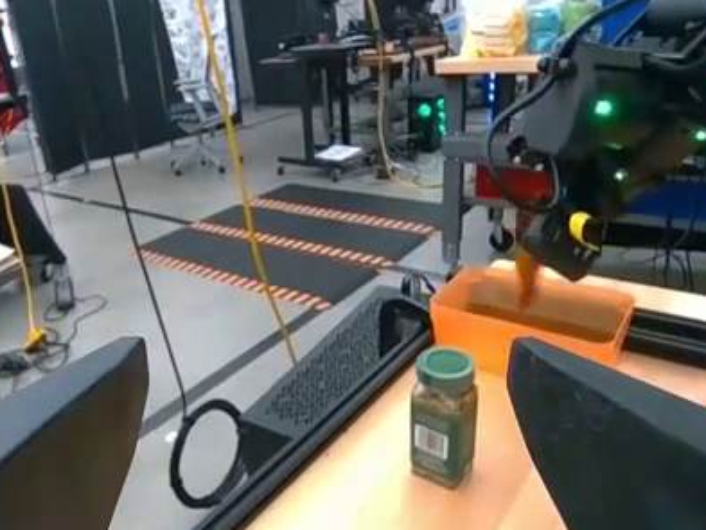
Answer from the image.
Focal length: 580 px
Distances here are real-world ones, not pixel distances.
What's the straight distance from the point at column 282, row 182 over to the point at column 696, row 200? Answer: about 2.96 m
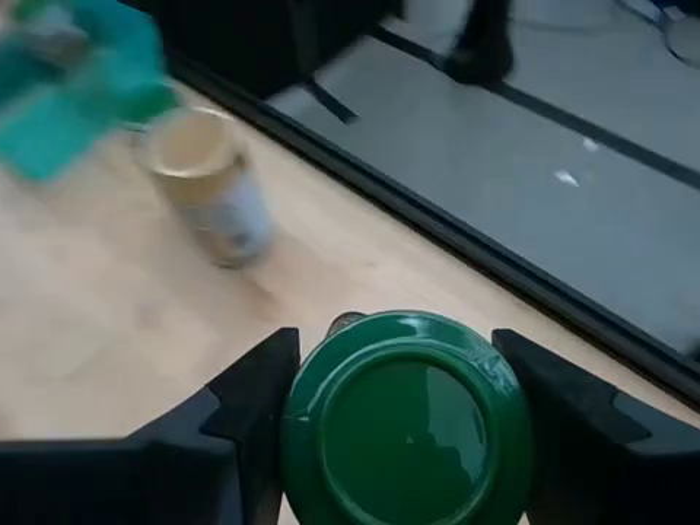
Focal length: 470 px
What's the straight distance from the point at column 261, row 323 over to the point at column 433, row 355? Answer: about 0.28 m
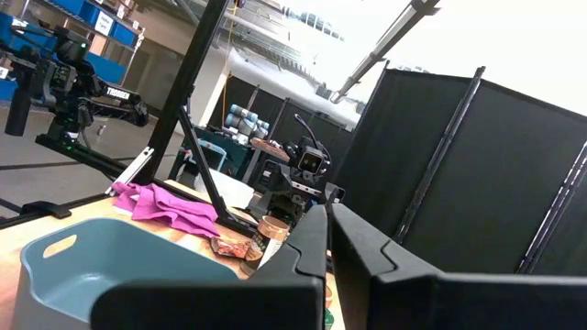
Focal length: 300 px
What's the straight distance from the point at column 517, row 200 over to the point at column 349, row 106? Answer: about 3.52 m
